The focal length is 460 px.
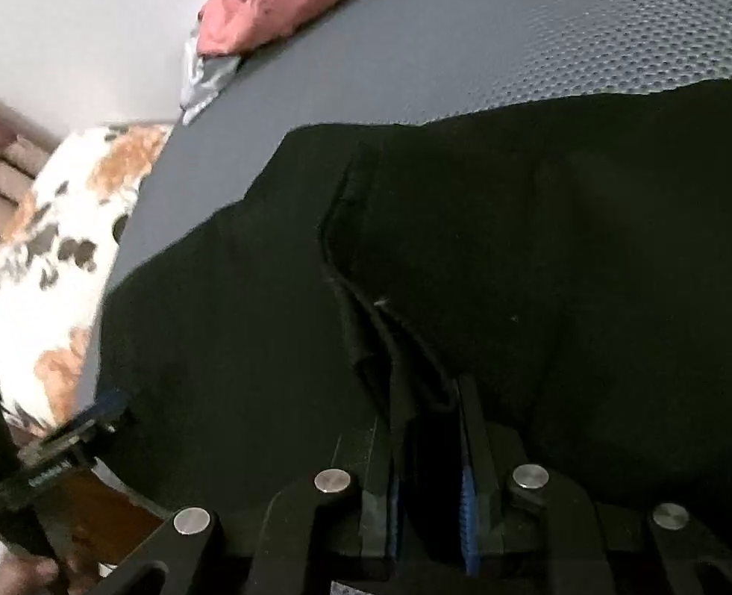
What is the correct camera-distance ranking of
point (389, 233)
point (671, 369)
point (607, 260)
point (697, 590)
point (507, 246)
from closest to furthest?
point (697, 590) < point (671, 369) < point (607, 260) < point (507, 246) < point (389, 233)

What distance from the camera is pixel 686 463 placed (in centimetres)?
8.0

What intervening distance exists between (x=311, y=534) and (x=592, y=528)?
0.147ft

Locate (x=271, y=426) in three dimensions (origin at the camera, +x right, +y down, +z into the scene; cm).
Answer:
(-4.1, 5.5, 18.9)

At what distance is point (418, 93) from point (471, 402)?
20.1cm

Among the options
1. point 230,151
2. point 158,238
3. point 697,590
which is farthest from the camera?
point 158,238

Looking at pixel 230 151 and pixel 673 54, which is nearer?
pixel 673 54

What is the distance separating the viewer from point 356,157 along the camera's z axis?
20.3 centimetres

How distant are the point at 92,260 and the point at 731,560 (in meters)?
0.769

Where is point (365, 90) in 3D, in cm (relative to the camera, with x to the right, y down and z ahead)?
(-0.3, -13.8, 28.8)

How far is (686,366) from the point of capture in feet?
0.294

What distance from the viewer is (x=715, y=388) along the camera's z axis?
82mm

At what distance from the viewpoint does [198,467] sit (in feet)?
0.716

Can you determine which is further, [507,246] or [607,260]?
[507,246]

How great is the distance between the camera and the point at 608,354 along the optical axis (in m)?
0.106

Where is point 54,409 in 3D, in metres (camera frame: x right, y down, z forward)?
(-0.464, 0.167, 0.549)

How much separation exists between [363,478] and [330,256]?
116 millimetres

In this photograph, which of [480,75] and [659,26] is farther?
[480,75]

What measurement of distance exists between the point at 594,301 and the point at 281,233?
163 millimetres

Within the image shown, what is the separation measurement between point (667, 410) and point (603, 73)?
14.3cm

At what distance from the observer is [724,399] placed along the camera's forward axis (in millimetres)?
80

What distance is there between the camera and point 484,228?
0.497 feet

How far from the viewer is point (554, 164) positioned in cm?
14.2
